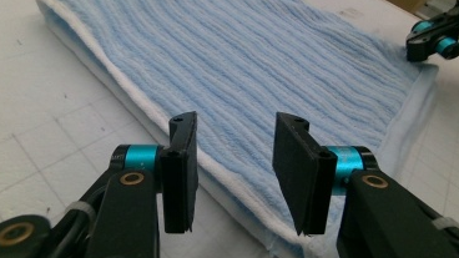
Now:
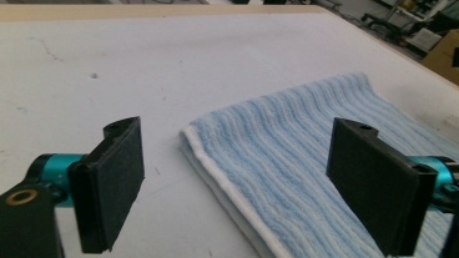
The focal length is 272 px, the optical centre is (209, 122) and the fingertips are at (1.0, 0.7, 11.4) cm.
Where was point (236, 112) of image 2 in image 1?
out of view
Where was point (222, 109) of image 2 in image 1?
out of view
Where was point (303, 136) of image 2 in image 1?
[191, 22]
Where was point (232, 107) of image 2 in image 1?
out of view
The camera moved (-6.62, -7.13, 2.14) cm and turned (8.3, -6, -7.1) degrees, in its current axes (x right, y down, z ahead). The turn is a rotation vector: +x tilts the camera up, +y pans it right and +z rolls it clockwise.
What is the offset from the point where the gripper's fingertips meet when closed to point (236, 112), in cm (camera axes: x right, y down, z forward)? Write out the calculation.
Match in image 1: out of view, so can't triangulate
Depth ≈ 21.3 cm
Right of the camera = (x − centre x) × depth ÷ focal length = (236 − 209) × 21.3 ÷ 272 = 2.1 cm
Down from the camera = (y − centre y) × depth ÷ focal length = (112 − 122) × 21.3 ÷ 272 = -0.8 cm
Offset = (right, down, depth) − fingertips = (2.1, -0.8, 21.3) − (1.0, 0.7, 11.4) = (1.1, -1.5, 9.9) cm
If I closed now, would that point be between the fingertips? no
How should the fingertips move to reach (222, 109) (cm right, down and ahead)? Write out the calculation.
Match in image 1: out of view, so can't triangulate
Depth ≈ 20.8 cm
Right of the camera = (x − centre x) × depth ÷ focal length = (222 − 209) × 20.8 ÷ 272 = 1.0 cm
Down from the camera = (y − centre y) × depth ÷ focal length = (109 − 122) × 20.8 ÷ 272 = -1.0 cm
Offset = (right, down, depth) − fingertips = (1.0, -1.0, 20.8) − (1.0, 0.7, 11.4) = (0.0, -1.7, 9.4) cm
If I closed now, would that point be between the fingertips? no
